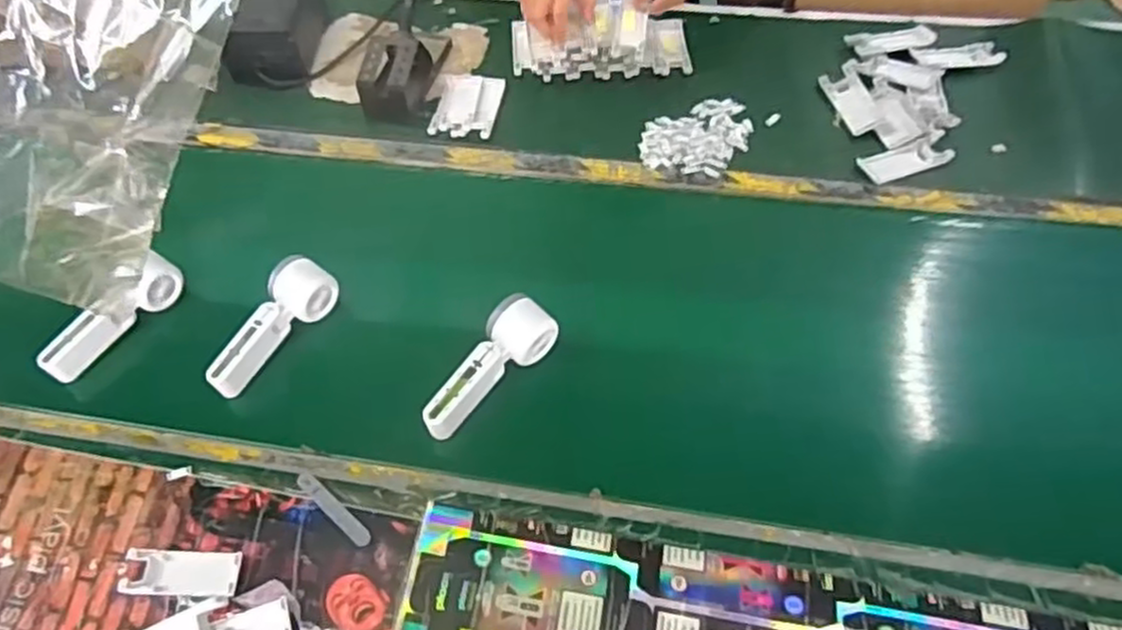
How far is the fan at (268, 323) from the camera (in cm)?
79.7
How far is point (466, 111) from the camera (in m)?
0.961
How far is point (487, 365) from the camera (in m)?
0.729
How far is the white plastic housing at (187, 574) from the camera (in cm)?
67.0
